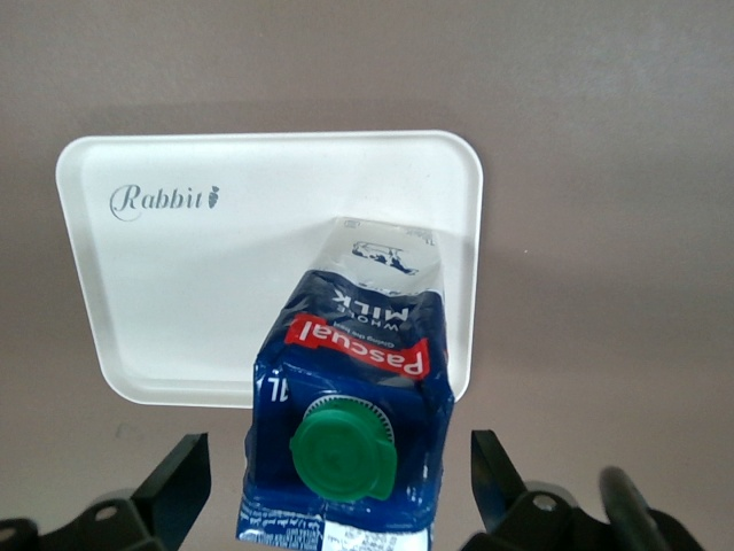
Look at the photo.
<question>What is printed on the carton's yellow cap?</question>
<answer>The cap is green, with no clear print.</answer>
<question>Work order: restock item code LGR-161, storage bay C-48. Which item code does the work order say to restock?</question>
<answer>The work order says to restock item code LGR-161.</answer>
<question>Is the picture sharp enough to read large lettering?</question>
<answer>Yes, the larger lettering is readable, though the image is slightly soft and the lighting is dim.</answer>
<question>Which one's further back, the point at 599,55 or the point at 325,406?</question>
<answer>Between the point at 325,406 and the point at 599,55, the one that lies farther from the camera is the point at 599,55.</answer>
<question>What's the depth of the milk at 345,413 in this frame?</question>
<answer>The milk at 345,413 sits 13.8 cm from the camera.</answer>
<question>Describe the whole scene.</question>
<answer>A blue and white carton of Pascual whole milk appears upside down in the view, partly over a white tray marked Rabbit. They are on a plain grey-brown surface. Two black gripper fingers reach in from the bottom corners.</answer>
